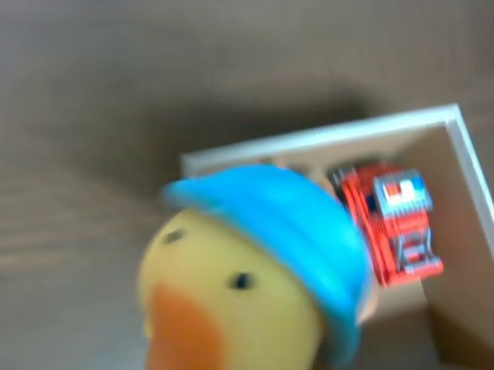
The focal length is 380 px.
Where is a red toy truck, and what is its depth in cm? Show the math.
Location: (382, 192)
Endpoints: (369, 165), (422, 278)
Apparent size = sqrt((422 - 369)^2 + (278 - 165)^2) = 125 px
Physical size: about 9.2 cm
Distance from the camera = focal length * physical size / apparent size = 380 * 9.2 / 125 = 28.0 cm
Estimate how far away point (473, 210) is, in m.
0.253
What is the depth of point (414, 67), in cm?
38.0
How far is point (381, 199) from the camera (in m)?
0.265
